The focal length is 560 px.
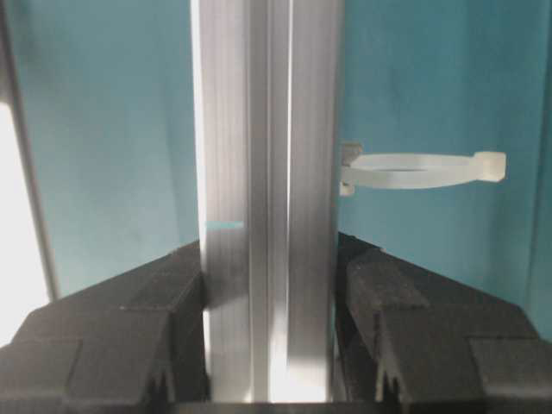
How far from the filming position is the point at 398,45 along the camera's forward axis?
47.5cm

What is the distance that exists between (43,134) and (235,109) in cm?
44.2

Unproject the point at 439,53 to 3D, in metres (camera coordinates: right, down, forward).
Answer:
(0.141, -0.137, 0.475)

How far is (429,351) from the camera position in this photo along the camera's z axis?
0.075 metres

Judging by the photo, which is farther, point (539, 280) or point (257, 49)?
point (539, 280)

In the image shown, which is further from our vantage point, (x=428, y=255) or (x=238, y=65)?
(x=428, y=255)

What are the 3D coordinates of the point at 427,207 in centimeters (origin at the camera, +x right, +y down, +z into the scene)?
(14.2, -0.7, 51.5)

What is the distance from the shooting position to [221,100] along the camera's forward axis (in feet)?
0.360

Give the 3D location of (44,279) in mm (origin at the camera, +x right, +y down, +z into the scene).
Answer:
(-223, 62, 547)

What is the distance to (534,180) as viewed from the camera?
1.634 ft

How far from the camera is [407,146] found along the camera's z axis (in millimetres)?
501

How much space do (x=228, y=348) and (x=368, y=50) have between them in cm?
40.6

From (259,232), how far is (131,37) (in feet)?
1.332

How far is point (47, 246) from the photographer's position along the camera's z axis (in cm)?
53.6

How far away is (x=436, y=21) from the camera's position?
18.41 inches

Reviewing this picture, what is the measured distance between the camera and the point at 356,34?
0.474m

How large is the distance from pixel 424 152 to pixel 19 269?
0.399m

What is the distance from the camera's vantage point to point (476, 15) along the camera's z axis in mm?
463

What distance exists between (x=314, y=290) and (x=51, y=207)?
46.0 cm

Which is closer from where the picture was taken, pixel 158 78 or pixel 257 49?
pixel 257 49

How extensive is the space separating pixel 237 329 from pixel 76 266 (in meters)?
0.460
